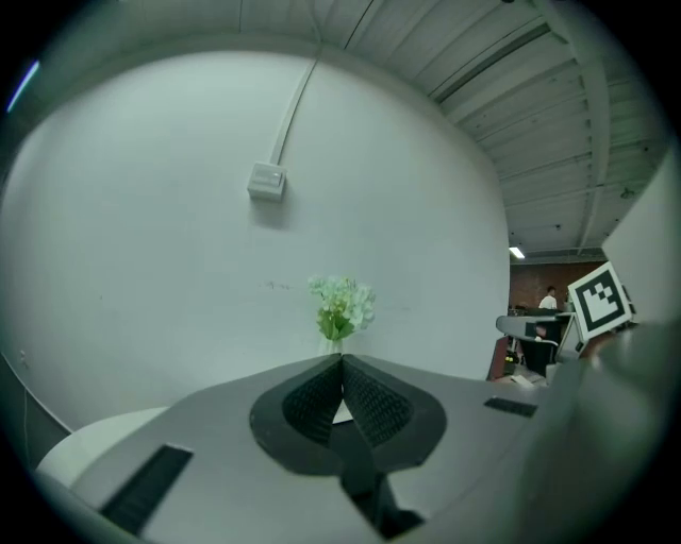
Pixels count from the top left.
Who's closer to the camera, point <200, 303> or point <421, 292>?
Closer: point <200, 303>
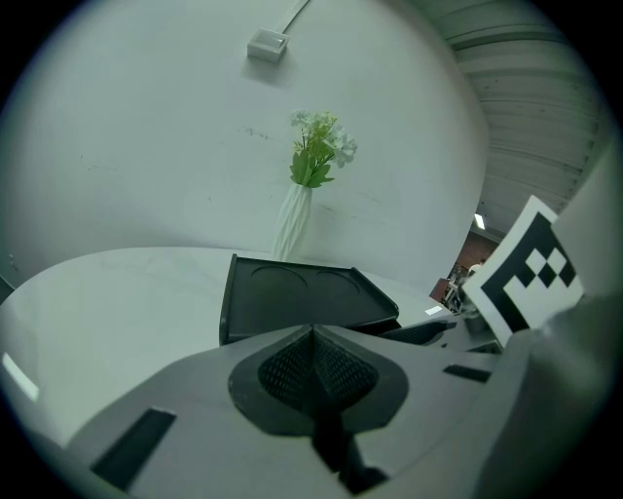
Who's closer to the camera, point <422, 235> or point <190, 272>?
Closer: point <190, 272>
